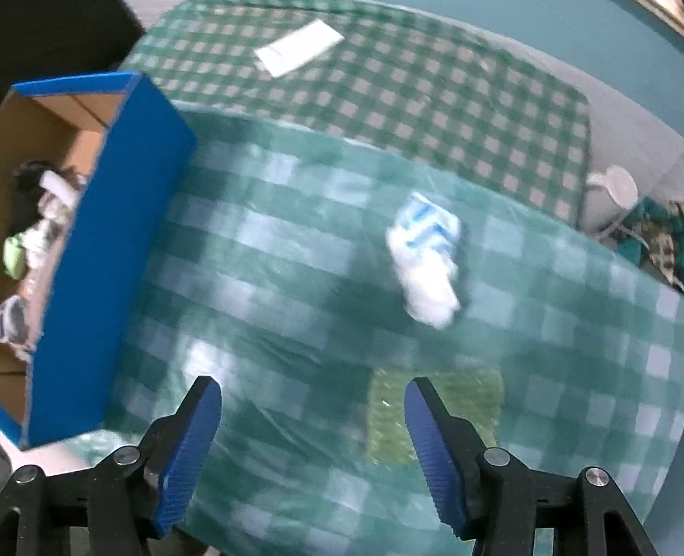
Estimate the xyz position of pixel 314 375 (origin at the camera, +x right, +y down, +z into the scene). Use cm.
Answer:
(-2.1, 7.6, 27.9)

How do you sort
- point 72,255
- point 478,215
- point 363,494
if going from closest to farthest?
point 72,255 → point 363,494 → point 478,215

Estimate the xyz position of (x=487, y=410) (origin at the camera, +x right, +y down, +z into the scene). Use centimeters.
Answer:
(11.4, 10.1, 25.6)

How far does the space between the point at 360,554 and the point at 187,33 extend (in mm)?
1135

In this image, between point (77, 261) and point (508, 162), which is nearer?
point (77, 261)

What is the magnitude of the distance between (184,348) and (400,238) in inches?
7.78

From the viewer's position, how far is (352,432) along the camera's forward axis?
0.880 feet

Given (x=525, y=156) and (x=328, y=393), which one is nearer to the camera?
(x=328, y=393)

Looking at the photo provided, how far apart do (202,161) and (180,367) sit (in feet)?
0.628

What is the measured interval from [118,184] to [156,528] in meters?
0.251

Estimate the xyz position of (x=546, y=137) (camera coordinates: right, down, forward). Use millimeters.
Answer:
(440, -301, 653)

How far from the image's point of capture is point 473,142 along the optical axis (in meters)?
0.670

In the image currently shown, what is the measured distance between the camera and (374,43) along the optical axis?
70.5cm

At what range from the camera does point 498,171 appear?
65.3 cm

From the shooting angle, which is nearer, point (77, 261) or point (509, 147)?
point (77, 261)

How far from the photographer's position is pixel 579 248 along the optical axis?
284 millimetres

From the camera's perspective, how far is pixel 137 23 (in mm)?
912

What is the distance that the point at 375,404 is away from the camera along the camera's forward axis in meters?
0.263

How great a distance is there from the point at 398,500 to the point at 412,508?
0.047ft

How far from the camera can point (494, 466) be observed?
0.234 feet

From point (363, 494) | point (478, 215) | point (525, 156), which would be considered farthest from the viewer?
point (525, 156)

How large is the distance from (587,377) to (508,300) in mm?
107

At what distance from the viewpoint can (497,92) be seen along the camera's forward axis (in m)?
0.682
